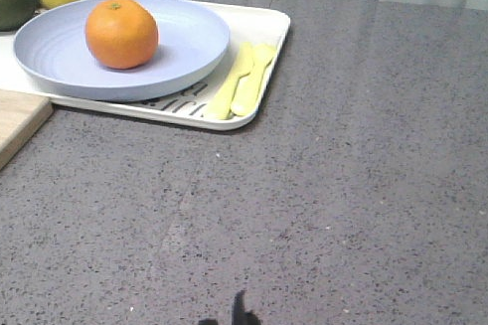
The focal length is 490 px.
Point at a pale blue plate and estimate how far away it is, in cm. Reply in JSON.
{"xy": [52, 53], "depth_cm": 54.2}
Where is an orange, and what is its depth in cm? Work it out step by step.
Location: (120, 29)
Edge pixels: (85, 33), (158, 33)
Size in the image = 158 - 85 = 73 px
True size ~ 7.1 cm
Distance = focal length * true size / size in the image = 490 * 7.1 / 73 = 47.7 cm
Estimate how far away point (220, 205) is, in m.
0.38
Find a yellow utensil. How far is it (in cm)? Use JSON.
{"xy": [218, 108], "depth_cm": 45.9}
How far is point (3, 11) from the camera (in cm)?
56.3
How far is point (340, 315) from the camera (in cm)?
30.6
